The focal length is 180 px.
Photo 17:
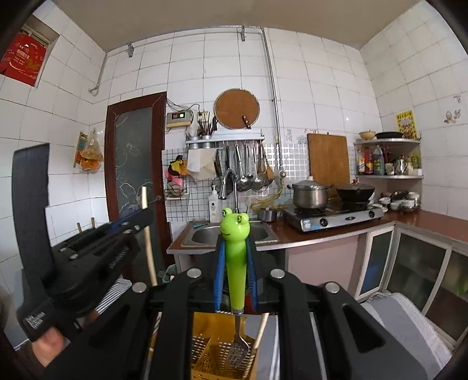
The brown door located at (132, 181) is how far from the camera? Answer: Somewhere near 1.39 meters.
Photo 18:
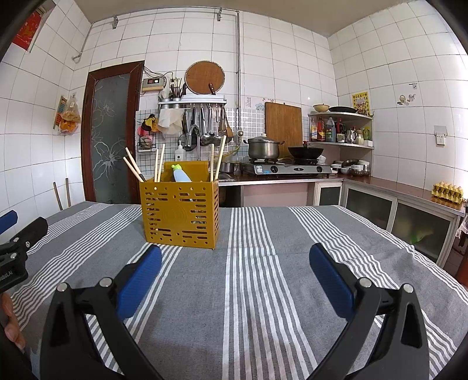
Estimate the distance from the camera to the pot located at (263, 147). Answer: Around 1.28 meters.
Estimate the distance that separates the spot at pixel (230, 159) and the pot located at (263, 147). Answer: approx 0.39 meters
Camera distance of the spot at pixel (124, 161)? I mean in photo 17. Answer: The depth is 1.38 meters.
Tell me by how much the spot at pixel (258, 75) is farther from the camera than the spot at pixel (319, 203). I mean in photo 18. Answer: About 0.22 meters.
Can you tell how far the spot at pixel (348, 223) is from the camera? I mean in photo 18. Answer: 0.40 meters or so.
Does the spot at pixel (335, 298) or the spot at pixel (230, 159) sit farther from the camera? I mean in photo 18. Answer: The spot at pixel (230, 159) is the farther one.
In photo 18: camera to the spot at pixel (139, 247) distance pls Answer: Depth: 0.32 meters.
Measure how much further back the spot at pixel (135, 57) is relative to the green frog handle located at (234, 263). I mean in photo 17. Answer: Approximately 1.15 meters.
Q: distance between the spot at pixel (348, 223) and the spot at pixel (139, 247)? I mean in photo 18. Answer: Just about 0.50 meters.
